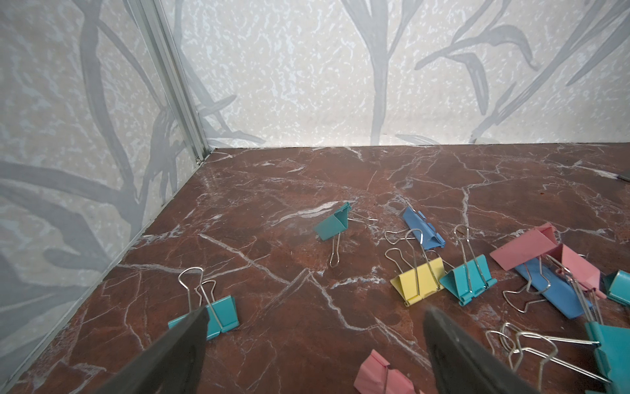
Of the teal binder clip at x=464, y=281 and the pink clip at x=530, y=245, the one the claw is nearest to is the teal binder clip.
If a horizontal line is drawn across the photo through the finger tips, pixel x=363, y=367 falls below it.
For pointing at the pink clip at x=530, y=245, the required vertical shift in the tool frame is down.
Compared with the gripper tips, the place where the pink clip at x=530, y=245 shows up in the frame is higher.
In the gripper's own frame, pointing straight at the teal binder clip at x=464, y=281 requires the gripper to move down.
